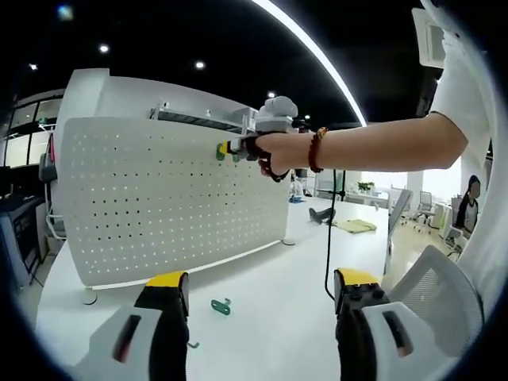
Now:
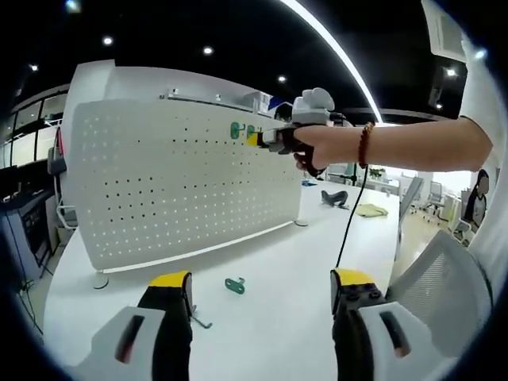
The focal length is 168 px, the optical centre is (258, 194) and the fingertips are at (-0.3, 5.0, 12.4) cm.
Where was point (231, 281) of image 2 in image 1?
[217, 302]
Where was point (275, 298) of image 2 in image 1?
[261, 318]
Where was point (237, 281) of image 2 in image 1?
[223, 302]
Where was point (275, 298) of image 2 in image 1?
[261, 319]
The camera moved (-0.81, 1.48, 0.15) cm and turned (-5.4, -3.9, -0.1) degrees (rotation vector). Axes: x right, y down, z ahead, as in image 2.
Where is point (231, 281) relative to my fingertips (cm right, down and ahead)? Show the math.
Same point in image 1: (217, 302)
Lens distortion: too large to triangulate
Depth ≈ 29.1 cm
Right of the camera ≈ -5.2 cm
Down from the camera ≈ 16.8 cm
Offset = (right, down, depth) - fingertips = (-5.2, 16.8, 29.1) - (-0.3, 5.0, 12.4) = (-4.9, 11.8, 16.7) cm
Is that point where the fingertips would close? no
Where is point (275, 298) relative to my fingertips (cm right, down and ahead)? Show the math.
Same point in image 1: (261, 318)
Lens distortion: too large to triangulate
Depth ≈ 27.6 cm
Right of the camera ≈ 3.2 cm
Down from the camera ≈ 19.8 cm
Offset = (right, down, depth) - fingertips = (3.2, 19.8, 27.6) - (-0.3, 5.0, 12.4) = (3.5, 14.8, 15.2) cm
Is that point where the fingertips would close? no
